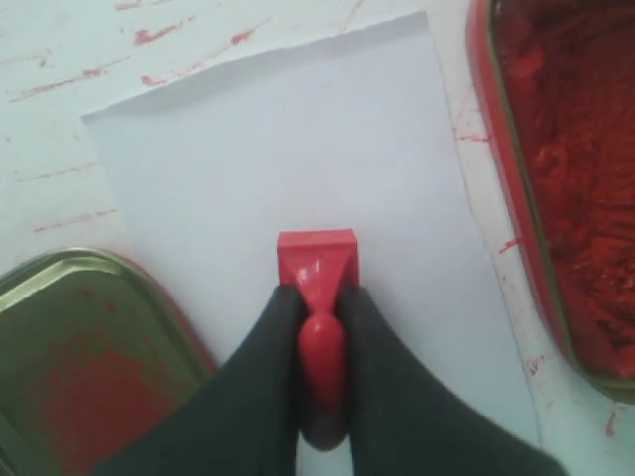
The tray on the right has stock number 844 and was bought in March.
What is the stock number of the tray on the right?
The stock number of the tray on the right is 844.

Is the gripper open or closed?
Closed on a red object

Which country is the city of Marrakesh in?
Morocco

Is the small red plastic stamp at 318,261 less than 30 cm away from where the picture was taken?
Yes.

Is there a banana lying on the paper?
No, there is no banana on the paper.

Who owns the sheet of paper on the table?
The photo doesn't show who owns the paper.

